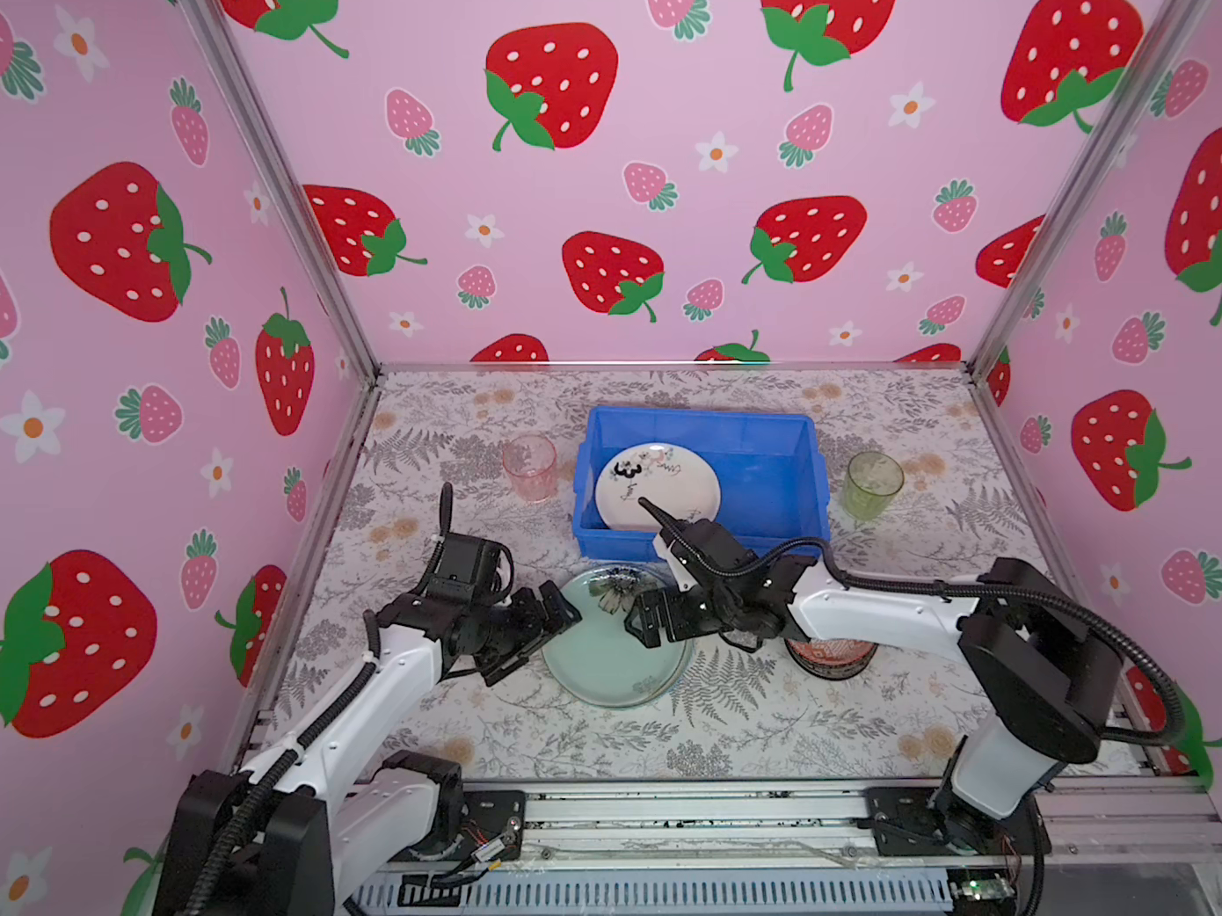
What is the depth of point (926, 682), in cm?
86.5
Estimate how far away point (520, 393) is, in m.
1.208
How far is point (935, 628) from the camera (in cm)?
50.8
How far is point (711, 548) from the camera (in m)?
0.693
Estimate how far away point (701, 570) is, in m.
0.682
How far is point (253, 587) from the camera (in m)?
0.922
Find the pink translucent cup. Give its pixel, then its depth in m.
(532, 467), 1.089 m
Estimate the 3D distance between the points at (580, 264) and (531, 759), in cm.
76.2
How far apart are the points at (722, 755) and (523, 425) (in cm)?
62.7
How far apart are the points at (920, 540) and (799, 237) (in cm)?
52.6
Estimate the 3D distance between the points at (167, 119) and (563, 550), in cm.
74.4
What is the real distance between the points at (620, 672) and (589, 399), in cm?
52.0
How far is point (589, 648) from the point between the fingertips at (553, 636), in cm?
5.3
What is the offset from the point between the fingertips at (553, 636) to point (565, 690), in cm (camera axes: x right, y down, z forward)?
1.7, 6.9, -0.8
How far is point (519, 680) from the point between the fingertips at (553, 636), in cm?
8.3
